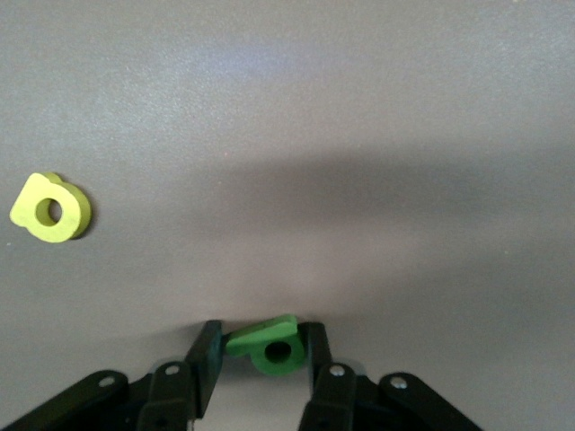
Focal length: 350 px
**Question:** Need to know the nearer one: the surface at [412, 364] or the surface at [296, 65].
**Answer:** the surface at [296, 65]

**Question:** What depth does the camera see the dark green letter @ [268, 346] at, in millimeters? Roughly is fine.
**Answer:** around 155 millimeters

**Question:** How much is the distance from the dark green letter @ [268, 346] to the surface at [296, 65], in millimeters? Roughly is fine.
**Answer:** around 119 millimeters

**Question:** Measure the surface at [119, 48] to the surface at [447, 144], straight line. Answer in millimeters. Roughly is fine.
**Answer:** around 134 millimeters

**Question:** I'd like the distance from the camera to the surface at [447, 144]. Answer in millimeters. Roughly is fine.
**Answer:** around 139 millimeters

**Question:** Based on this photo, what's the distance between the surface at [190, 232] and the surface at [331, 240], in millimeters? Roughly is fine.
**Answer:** around 60 millimeters

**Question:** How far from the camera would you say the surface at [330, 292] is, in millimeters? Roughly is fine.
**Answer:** around 152 millimeters

